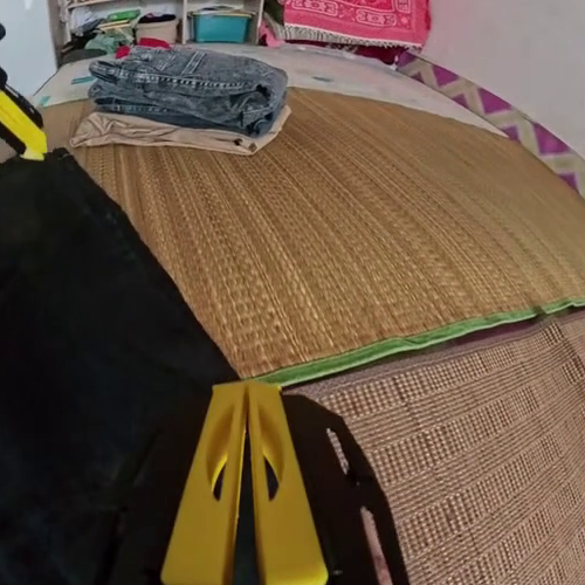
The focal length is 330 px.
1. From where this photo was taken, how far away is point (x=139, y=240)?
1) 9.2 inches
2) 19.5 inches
2) 19.5 inches
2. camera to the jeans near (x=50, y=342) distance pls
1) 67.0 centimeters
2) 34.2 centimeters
2) 34.2 centimeters
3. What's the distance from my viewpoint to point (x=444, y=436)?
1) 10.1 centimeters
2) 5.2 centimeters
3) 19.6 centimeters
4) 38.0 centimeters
4) 38.0 centimeters
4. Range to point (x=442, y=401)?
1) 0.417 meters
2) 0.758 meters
1) 0.417 meters
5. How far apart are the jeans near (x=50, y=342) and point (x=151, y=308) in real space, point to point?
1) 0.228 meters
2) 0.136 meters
2) 0.136 meters
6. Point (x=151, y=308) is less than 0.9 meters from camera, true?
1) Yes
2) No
1) Yes
